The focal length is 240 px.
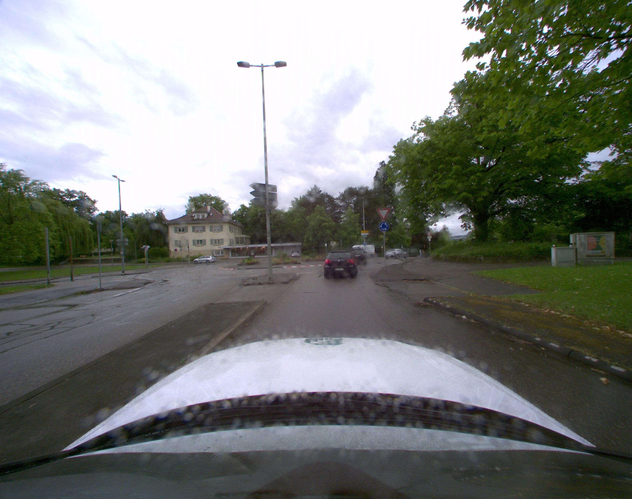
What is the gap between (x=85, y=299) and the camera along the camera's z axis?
9785 mm

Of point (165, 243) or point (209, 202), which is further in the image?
point (209, 202)

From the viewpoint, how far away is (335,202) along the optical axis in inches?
2497

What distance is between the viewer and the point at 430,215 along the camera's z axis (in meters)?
21.0

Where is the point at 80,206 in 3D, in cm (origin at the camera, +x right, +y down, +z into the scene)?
(-6404, -1111, 6322)

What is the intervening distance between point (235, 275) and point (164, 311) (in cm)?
927

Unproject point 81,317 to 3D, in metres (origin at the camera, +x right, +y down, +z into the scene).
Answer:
(-6.48, 1.86, 6.41)

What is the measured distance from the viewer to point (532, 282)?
8103 mm

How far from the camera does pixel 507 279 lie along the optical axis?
8.99 m

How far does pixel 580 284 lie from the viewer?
22.8ft

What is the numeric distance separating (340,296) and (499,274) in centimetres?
723

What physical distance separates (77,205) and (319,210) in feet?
218

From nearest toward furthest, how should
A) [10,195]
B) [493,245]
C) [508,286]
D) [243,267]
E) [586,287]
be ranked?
1. [586,287]
2. [508,286]
3. [493,245]
4. [243,267]
5. [10,195]

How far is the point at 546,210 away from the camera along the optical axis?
18.4 m

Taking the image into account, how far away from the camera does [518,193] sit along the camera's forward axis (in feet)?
77.6

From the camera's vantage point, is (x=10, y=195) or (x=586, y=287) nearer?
(x=586, y=287)

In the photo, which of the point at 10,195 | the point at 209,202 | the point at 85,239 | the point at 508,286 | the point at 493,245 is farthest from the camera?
the point at 209,202

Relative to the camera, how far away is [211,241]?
2207 inches

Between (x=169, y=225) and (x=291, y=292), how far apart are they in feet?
191

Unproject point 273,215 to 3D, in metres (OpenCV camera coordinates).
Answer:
(-14.27, -9.80, 72.33)

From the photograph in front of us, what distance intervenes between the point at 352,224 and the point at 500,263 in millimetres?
38976

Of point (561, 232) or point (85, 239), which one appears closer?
point (561, 232)

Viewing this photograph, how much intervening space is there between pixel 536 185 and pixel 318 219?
34.0 m
